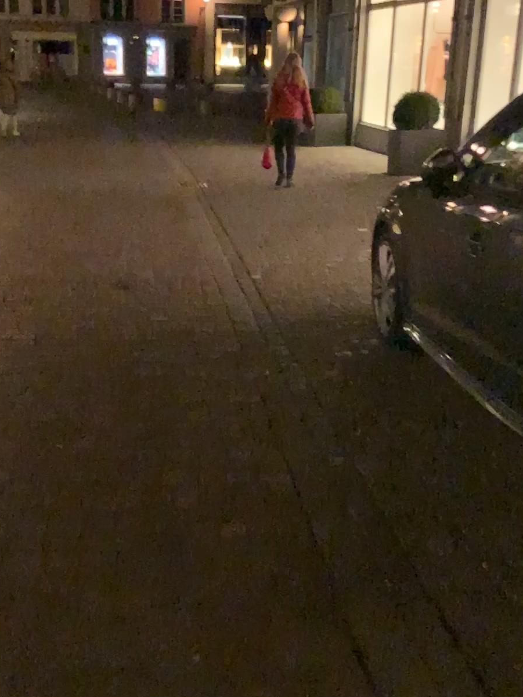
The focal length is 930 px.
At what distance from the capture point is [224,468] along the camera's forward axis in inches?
132

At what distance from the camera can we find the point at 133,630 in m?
2.32

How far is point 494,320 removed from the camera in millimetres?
3274

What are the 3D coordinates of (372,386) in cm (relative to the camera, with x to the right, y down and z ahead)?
(51, 17, 427)

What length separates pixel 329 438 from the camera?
3655mm

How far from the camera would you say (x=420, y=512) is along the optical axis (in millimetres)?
3025

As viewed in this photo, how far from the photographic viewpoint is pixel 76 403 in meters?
3.93

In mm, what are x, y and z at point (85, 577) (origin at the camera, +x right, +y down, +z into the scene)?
(-491, 641, 2557)

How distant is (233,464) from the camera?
11.1 ft

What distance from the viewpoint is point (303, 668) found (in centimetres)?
220

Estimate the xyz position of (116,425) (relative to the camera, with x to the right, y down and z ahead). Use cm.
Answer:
(-58, 31, 371)

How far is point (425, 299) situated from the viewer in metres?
4.14
